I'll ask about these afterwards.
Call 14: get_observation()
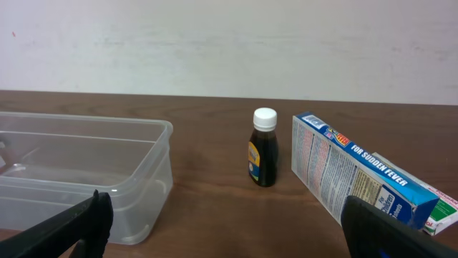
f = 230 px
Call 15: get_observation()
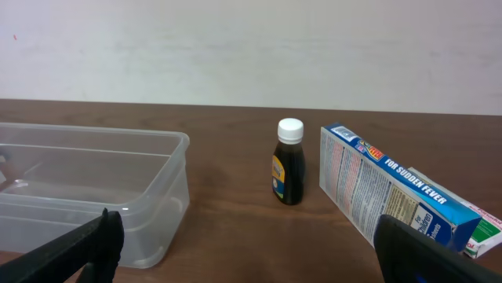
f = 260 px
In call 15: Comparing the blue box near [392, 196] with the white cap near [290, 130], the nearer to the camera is the blue box.
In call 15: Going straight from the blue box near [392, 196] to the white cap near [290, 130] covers 0.119 m.
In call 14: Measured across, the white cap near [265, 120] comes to 0.029 m.
